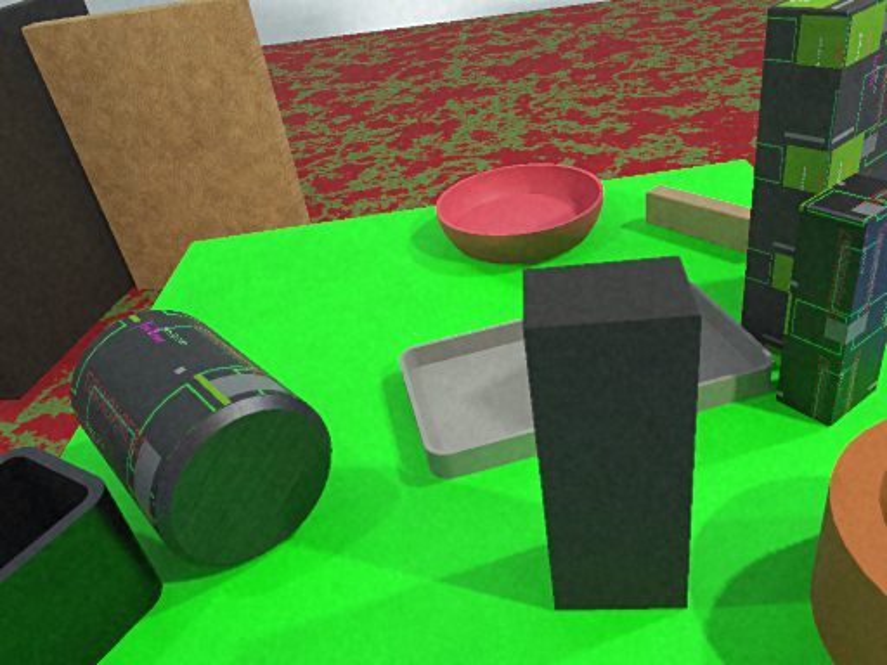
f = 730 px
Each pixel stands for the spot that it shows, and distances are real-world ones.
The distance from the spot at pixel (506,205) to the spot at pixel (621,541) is 33.9 centimeters.
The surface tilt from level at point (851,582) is 90°.
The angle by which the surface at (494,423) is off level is 0°.
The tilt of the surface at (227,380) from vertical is 72°.
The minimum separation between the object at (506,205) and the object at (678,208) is 2.7 centimeters.
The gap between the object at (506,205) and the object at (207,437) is 17.1 centimeters.
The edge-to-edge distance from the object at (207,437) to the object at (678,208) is 27.7 centimeters.
